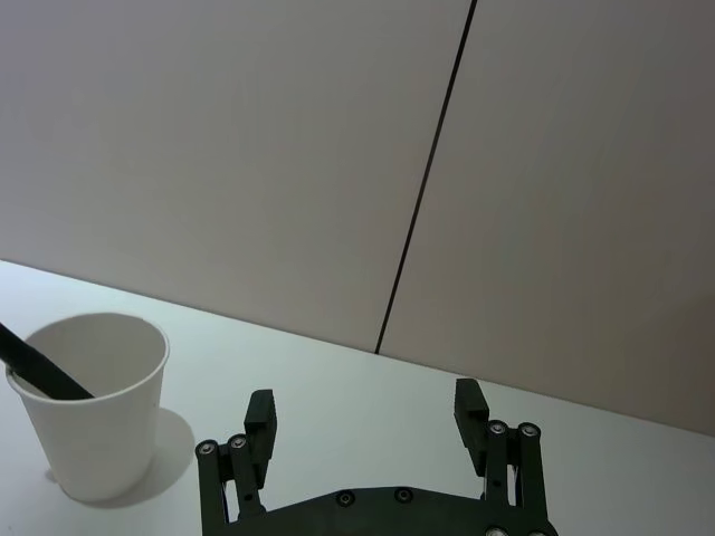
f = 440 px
Input: Depth of the white paper cup located at (94, 408) from the viewer? No need to be exact.
Output: 25 centimeters
Input: What depth does the camera see pixel (24, 28) at? No need to be exact.
Output: 39 centimeters
Input: If I'm looking through this camera, how far away is the red cap located at (39, 370)? No need to be exact.
Output: 25 centimeters
Input: Work out how much farther pixel (339, 325) lies from the camera than pixel (265, 163) does. No need to be exact.
Output: 7 centimeters
Input: Please report the distance between the lens and pixel (631, 197). No need to be exact.
Output: 38 centimeters
